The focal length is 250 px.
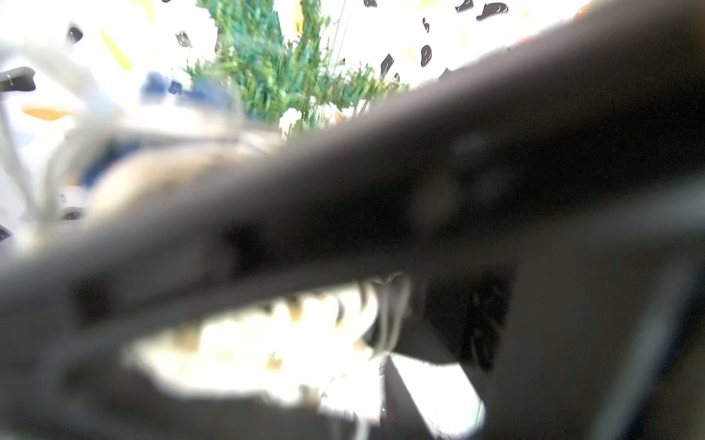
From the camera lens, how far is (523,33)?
0.447 m

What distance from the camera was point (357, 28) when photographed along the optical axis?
58.0 cm

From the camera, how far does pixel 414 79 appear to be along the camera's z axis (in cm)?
56.8

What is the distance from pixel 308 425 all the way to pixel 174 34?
20.36 inches

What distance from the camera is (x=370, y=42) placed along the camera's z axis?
1.904ft

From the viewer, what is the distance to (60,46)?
0.296 metres

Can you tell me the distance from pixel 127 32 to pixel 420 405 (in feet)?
1.862

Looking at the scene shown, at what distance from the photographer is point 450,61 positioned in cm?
51.7

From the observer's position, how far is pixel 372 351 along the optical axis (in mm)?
66

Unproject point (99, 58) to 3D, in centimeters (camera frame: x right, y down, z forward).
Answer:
(-33.1, -21.2, 32.8)

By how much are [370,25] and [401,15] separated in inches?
2.93

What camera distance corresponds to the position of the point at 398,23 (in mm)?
536

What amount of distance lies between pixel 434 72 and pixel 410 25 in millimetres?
105

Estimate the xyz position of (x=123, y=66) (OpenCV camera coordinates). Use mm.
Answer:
(-319, -216, 351)

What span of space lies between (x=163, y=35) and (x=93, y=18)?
7.7 centimetres

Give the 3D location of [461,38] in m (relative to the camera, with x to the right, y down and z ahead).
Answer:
(0.226, -0.357, 0.494)

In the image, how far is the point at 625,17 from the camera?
3.3 centimetres
